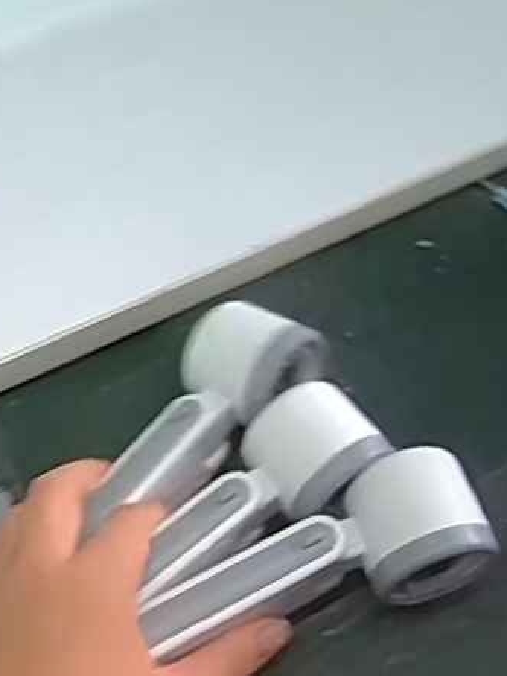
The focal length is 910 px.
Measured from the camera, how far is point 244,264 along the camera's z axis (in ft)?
1.753

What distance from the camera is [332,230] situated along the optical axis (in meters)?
0.547

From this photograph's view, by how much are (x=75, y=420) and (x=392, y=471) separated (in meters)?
0.179

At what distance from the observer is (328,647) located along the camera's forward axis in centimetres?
41.7

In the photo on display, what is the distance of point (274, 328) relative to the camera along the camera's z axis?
1.525 ft

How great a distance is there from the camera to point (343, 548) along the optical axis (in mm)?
402

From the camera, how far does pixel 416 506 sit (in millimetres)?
411

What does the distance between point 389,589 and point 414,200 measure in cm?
24.4

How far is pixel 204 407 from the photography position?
1.479 ft

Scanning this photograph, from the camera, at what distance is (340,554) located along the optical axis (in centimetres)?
40.1

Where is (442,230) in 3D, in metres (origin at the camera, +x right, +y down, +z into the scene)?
(0.117, -0.067, 0.554)

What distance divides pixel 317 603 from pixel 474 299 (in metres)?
0.212

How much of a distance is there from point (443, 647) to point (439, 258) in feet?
0.767

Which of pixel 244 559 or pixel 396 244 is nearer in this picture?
pixel 244 559

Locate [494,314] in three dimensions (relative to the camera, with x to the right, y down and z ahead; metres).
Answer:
(0.144, -0.014, 0.533)

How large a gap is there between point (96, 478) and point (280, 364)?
10.5 cm

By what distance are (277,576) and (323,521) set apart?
3.1cm

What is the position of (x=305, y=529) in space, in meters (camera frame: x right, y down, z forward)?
(0.023, 0.083, 0.399)

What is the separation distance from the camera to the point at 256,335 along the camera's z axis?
0.463m

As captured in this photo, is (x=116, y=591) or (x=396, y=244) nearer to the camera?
(x=116, y=591)
